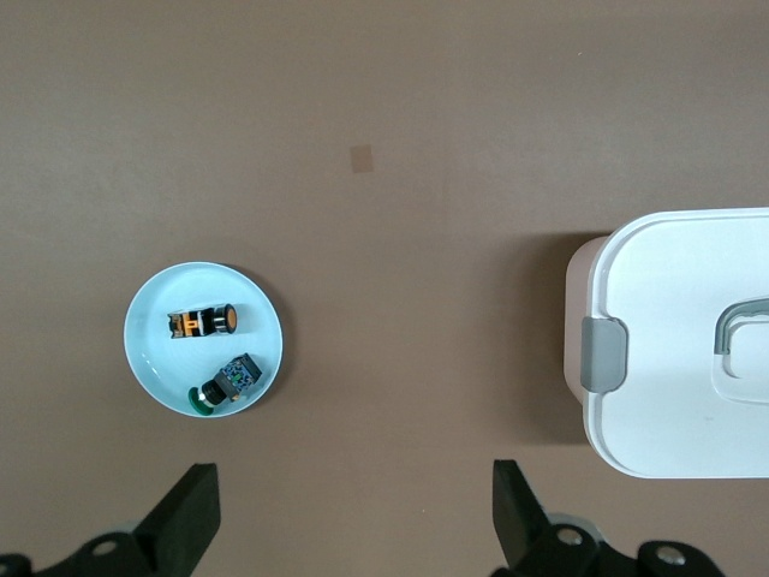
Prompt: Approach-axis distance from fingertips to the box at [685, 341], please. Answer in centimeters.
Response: 22.7 centimeters along the approach axis.

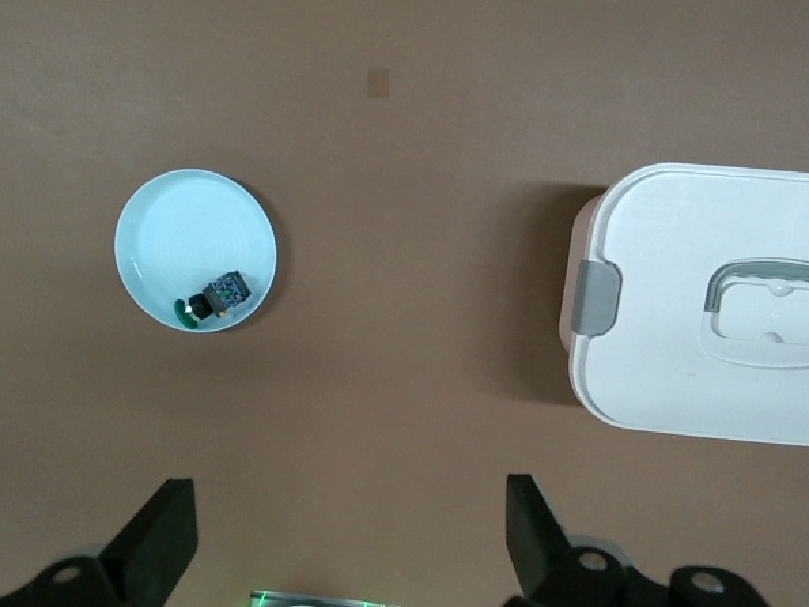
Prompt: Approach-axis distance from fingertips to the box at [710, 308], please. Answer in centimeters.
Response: 28.7 centimeters along the approach axis.

